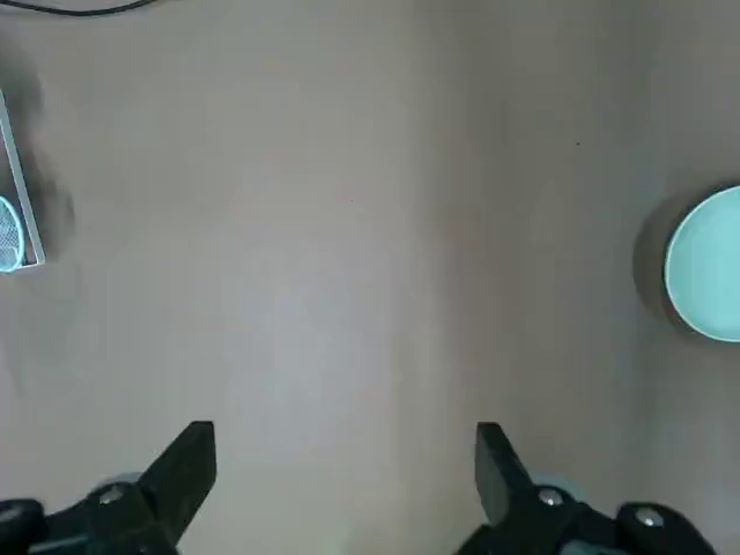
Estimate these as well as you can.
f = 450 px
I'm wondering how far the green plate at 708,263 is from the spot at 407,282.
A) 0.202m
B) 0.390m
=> B
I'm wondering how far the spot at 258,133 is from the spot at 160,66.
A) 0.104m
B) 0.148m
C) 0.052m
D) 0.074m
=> B
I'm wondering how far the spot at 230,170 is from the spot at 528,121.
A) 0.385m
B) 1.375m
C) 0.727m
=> A
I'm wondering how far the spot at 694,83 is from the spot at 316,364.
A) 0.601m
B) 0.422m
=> A
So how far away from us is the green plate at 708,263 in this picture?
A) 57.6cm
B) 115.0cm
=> A
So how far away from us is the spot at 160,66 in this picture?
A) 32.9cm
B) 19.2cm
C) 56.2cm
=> C
